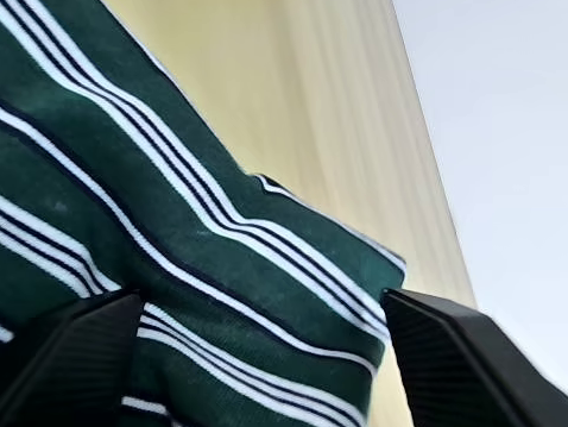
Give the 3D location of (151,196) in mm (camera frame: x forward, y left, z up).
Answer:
(107, 40, 5)

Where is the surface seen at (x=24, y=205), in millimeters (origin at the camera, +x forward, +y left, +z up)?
(84, 62, 2)

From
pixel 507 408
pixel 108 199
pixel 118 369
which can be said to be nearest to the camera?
pixel 507 408

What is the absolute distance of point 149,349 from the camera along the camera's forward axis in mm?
88

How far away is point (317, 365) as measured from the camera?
107 mm

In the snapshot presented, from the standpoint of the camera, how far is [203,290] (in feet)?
0.328

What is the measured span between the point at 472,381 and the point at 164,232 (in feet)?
0.276

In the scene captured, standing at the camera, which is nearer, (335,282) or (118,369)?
(118,369)

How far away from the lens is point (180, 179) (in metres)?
0.116

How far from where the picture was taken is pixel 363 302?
121 millimetres

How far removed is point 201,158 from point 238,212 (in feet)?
0.072

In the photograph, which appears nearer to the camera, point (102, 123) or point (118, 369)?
point (118, 369)

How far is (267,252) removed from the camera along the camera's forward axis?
0.119 m

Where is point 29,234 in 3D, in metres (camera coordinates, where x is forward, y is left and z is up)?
(0.082, 0.060, -0.005)

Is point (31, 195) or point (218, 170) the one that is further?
point (218, 170)

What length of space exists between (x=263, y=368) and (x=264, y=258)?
3.5 cm

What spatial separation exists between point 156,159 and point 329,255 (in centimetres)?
6.5

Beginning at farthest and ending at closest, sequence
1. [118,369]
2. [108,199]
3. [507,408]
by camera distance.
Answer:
[108,199] → [118,369] → [507,408]

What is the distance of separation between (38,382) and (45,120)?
0.236 feet

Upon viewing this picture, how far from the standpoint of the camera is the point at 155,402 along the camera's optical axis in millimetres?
82

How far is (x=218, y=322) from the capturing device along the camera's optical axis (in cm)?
9.9

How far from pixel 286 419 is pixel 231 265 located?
0.047 metres

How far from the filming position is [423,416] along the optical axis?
0.075 meters
